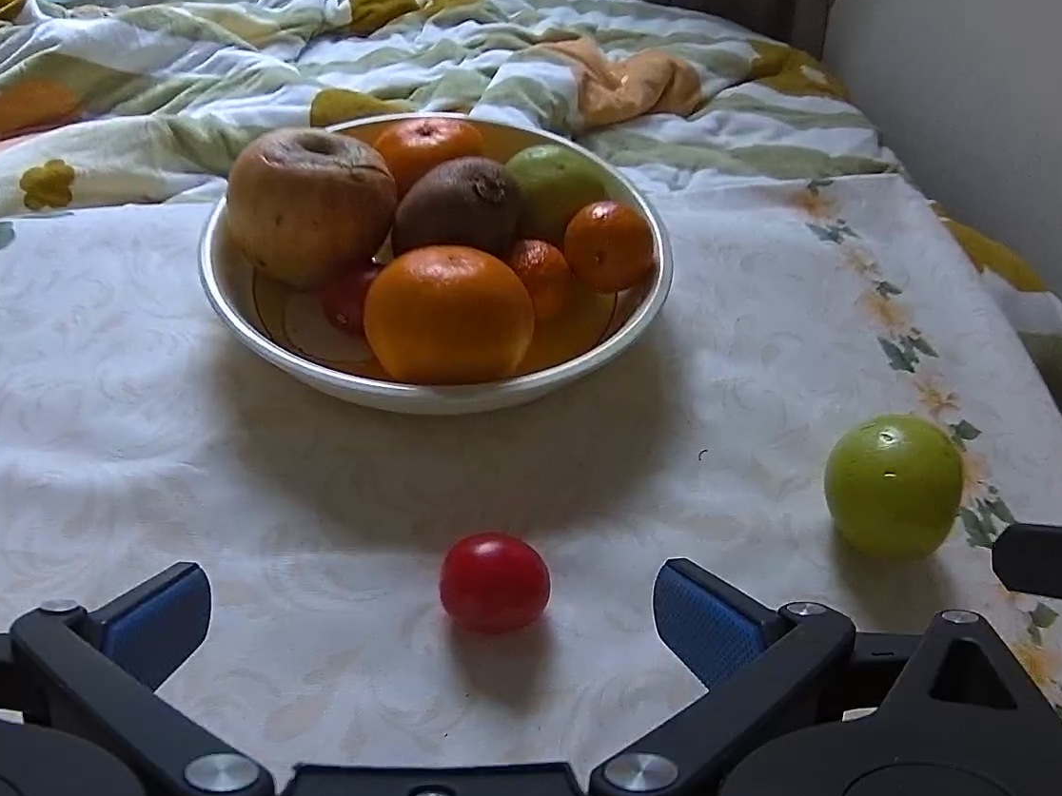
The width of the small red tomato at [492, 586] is 32 mm.
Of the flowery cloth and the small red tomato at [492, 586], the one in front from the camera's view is the small red tomato.
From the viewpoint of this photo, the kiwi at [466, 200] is 255 mm away.
